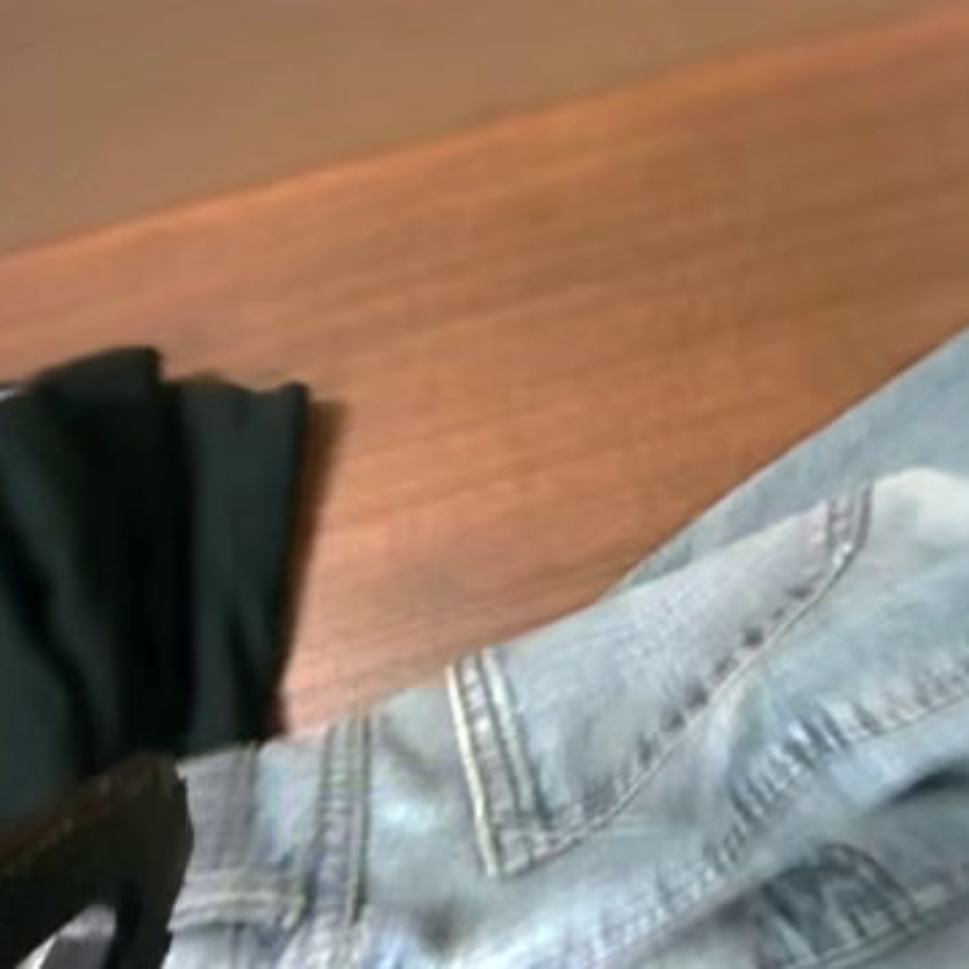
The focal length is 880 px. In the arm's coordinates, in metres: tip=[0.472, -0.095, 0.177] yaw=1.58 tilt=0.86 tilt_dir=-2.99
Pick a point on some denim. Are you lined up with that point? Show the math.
Denim: pixel (636, 763)
Spot straight below the gripper: (711, 828)
Offset right in the picture ≈ -0.018 m
Offset up in the picture ≈ 0.016 m
Picture right, in the arm's axes = (cos(yaw), sin(yaw)) = (cos(1.58), sin(1.58)) = (-0.009, 1.000)
Picture up, in the arm's axes = (-sin(yaw), cos(yaw)) = (-1.000, -0.009)
Move = offset right × picture right + offset up × picture up = -0.018 × (-0.009, 1.000) + 0.016 × (-1.000, -0.009) = (-0.016, -0.018) m
Target = tip + move = (0.472, -0.095) + (-0.016, -0.018) = (0.456, -0.113) m
Length of the move = √((-0.016)² + (-0.018)²) = 0.024 m
Lined up (within 0.02 m)? 0.024 ≥ 0.02, so no
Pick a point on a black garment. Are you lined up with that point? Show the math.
Black garment: pixel (20, 606)
Spot straight below the gripper: (711, 828)
Offset right in the picture ≈ -0.208 m
Offset up in the picture ≈ 0.060 m
Picture right, in the arm's axes = (cos(yaw), sin(yaw)) = (cos(1.58), sin(1.58)) = (-0.009, 1.000)
Picture up, in the arm's axes = (-sin(yaw), cos(yaw)) = (-1.000, -0.009)
Move = offset right × picture right + offset up × picture up = -0.208 × (-0.009, 1.000) + 0.060 × (-1.000, -0.009) = (-0.058, -0.209) m
Target = tip + move = (0.472, -0.095) + (-0.058, -0.209) = (0.414, -0.304) m
Length of the move = √((-0.058)² + (-0.209)²) = 0.217 m
Lined up (within 0.02 m)? 0.217 ≥ 0.02, so no
